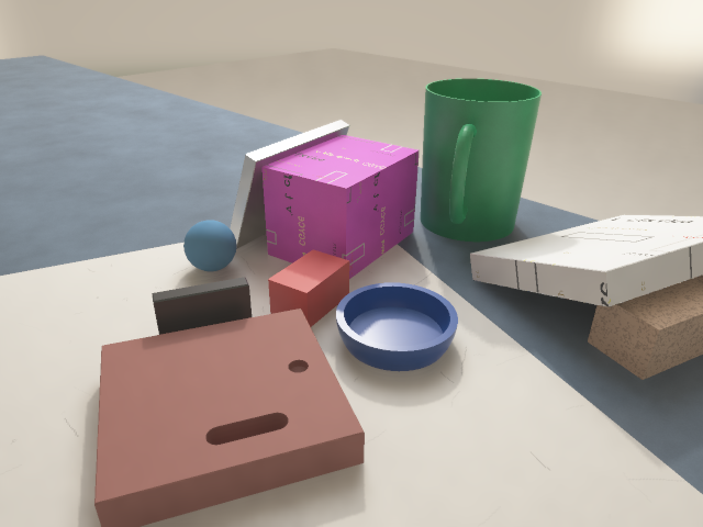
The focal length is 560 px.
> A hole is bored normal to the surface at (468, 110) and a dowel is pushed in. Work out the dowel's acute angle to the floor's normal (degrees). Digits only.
89
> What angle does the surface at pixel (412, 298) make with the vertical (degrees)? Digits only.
11
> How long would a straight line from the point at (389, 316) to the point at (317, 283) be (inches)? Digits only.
2
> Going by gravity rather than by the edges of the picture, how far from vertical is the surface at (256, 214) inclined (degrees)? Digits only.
20
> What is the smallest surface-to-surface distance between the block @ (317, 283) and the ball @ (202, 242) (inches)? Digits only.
2
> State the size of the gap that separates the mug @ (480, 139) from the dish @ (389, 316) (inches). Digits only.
3
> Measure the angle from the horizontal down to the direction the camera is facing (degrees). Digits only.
29
